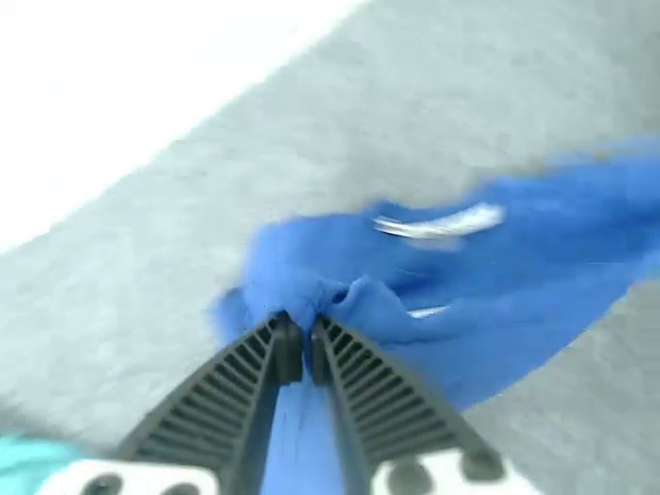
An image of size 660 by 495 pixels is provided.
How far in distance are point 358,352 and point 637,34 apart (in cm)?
45.8

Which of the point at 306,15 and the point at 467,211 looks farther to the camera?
the point at 306,15

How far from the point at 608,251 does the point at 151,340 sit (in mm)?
347

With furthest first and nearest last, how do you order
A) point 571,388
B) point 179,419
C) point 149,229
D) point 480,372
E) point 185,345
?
point 149,229, point 185,345, point 571,388, point 480,372, point 179,419

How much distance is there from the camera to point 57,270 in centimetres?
42.6

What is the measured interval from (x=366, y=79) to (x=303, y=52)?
0.248 feet

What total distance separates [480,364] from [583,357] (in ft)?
0.324

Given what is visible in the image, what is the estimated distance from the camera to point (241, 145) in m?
0.444

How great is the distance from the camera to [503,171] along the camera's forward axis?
0.388 m

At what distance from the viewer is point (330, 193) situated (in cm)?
40.8

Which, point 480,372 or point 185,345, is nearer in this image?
point 480,372

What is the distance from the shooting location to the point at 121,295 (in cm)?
40.5

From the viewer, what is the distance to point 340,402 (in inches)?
3.83

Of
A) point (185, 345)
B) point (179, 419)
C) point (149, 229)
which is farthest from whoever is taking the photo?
point (149, 229)

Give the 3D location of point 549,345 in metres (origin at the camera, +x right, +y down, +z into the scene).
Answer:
(0.143, 0.063, 0.302)

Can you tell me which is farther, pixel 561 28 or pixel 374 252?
pixel 561 28

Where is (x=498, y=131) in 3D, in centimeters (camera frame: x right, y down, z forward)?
(14.7, -10.0, 40.2)

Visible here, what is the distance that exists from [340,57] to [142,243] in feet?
0.858

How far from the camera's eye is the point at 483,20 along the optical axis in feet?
1.474

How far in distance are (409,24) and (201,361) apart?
37.2 cm

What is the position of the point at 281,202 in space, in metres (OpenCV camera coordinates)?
(-0.042, -0.040, 0.413)

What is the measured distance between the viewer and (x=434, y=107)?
1.386 feet

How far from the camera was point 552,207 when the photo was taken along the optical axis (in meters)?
0.321
